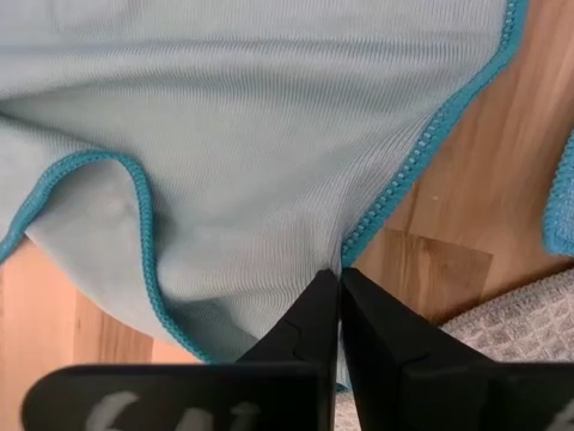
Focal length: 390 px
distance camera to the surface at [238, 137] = 0.15 m.
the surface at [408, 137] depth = 0.13 m.
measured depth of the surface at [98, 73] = 0.15 m.
